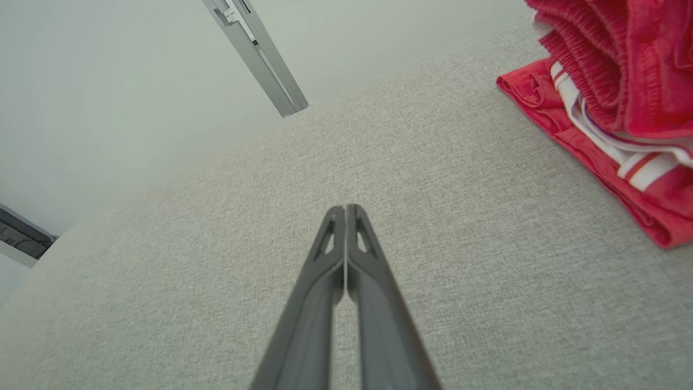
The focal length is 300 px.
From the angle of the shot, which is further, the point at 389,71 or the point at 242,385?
the point at 389,71

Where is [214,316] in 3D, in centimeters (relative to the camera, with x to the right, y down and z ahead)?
(-10.0, 9.2, 22.5)

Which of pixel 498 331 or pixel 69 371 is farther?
pixel 69 371

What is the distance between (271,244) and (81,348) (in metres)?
0.22

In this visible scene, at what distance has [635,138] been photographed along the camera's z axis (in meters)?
0.16

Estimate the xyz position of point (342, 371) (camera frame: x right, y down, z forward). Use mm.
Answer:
(-3, 98, 168)

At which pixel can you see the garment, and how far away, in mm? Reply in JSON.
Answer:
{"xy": [635, 74], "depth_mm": 137}

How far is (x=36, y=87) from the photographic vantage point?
2.154 feet

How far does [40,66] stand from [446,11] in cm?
90.8

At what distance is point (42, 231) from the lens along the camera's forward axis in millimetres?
984

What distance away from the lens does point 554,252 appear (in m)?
0.16

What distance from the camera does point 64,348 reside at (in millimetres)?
278

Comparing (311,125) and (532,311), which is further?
(311,125)

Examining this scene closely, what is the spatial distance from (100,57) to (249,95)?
0.33 metres

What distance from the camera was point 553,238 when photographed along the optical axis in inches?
6.62

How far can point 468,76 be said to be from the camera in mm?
297

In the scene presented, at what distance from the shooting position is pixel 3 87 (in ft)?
2.12

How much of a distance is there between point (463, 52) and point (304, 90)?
0.45m
